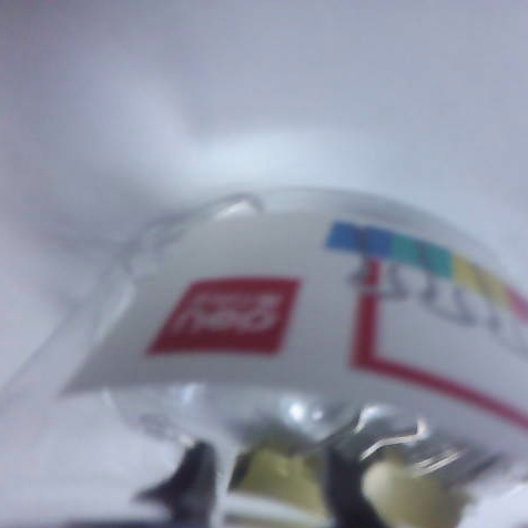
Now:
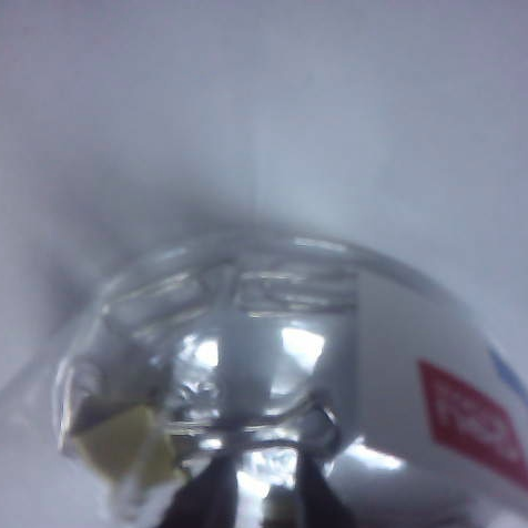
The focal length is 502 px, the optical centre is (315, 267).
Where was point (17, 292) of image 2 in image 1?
[18, 187]
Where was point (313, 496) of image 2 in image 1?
on the gripper
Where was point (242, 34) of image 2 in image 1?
out of view
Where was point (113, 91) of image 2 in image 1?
out of view
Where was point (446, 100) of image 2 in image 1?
out of view
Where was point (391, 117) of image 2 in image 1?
out of view
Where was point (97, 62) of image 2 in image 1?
out of view
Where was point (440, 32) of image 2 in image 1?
out of view
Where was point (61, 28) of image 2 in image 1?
out of view
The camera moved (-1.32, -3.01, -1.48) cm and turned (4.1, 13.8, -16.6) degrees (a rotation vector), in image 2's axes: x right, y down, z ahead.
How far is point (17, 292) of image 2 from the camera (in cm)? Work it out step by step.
Same point in image 1: (18, 187)
Lens distortion: small
With the camera's turn undone = (18, 187) rotated by (-4.1, -13.8, 16.6) degrees = (-128, 97)
Shift in y = 97 − 292 = -195 px
Pixels from centre = 97 − 267 = -170 px
Depth = (focal length × move down − pixels from centre × move ahead) ÷ shift = (502 × (-3.01) − (-170) × (-1.48)) ÷ (-195) = (-1511.02 − 251.6) ÷ (-195) = -1762.62 ÷ (-195) = 9.0 cm
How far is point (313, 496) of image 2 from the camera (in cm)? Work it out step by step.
Same point in image 1: it moves with the camera, so can't triangulate
Estimated depth ≈ 8.2 cm
